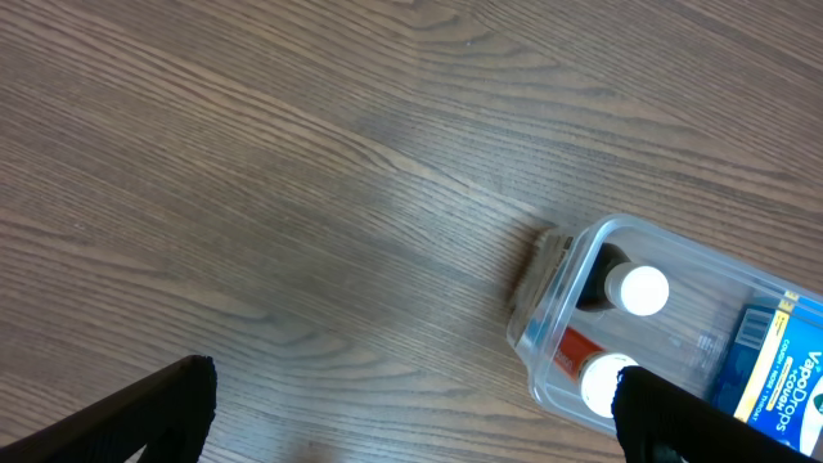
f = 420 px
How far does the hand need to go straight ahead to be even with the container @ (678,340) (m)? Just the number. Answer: 0.220
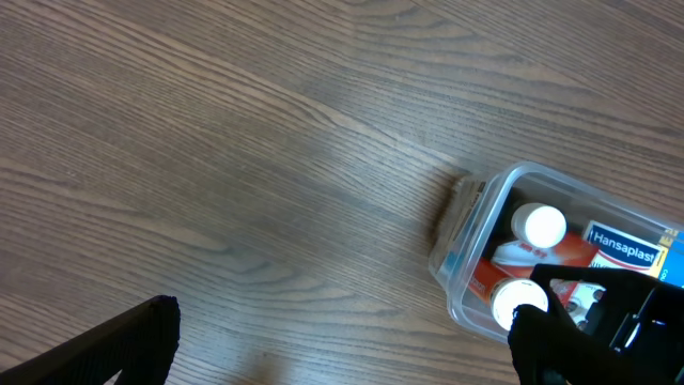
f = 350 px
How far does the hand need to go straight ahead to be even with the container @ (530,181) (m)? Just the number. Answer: 0.172
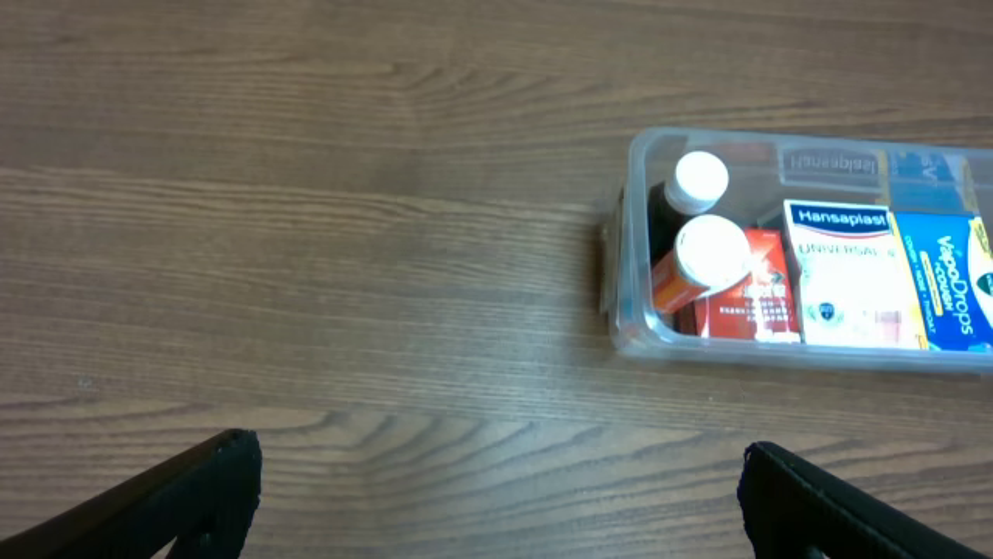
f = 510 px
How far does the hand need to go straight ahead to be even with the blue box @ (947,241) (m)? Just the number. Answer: 0.271
